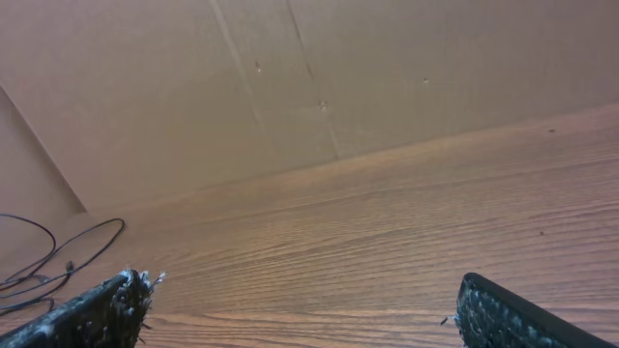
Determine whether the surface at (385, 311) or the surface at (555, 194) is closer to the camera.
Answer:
surface at (385, 311)
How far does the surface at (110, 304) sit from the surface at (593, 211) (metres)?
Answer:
0.420
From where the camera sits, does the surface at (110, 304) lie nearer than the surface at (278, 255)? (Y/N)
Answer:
Y
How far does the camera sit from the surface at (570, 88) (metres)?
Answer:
0.498
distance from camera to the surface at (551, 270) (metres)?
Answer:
0.278
